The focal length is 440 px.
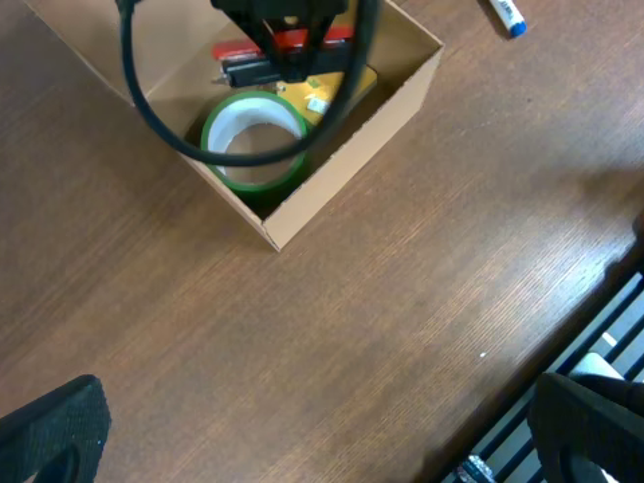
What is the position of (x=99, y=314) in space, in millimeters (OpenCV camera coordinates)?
(-201, 66, 393)

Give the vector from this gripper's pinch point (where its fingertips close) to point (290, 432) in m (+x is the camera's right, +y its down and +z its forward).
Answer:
(-0.026, 0.129, 0.275)

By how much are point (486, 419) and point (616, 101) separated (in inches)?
12.76

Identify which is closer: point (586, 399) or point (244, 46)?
point (586, 399)

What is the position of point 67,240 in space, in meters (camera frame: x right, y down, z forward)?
(-0.238, -0.001, 0.406)

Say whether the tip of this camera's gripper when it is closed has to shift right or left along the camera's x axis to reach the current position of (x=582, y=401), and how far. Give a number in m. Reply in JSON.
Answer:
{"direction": "right", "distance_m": 0.047}

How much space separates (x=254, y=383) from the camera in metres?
0.38

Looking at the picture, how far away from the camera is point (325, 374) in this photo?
37.8cm

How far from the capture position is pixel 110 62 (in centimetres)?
32.6

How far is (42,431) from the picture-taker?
0.07 m

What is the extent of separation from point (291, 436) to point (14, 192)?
34.8 cm

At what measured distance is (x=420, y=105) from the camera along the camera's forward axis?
0.40 metres

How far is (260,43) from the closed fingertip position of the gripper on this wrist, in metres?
0.22

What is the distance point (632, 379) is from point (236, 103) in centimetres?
40.0

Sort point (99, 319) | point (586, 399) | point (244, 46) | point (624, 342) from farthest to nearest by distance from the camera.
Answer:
point (99, 319)
point (624, 342)
point (244, 46)
point (586, 399)

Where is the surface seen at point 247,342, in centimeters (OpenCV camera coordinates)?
(-6.6, 8.9, 38.5)

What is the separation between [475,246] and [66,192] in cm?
38.7

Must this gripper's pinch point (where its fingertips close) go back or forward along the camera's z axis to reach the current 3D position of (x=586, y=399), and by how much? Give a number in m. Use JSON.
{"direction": "back", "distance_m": 0.017}

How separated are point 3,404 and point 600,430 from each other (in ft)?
1.52

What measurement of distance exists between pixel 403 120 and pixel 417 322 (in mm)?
183

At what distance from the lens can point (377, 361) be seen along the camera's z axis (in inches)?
14.90

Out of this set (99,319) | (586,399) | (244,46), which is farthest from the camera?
(99,319)

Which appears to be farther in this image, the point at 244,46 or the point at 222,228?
the point at 222,228

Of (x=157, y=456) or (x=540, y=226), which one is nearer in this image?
(x=157, y=456)

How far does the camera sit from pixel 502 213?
398 mm

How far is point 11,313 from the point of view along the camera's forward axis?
396mm

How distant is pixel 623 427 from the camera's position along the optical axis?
6.8 centimetres
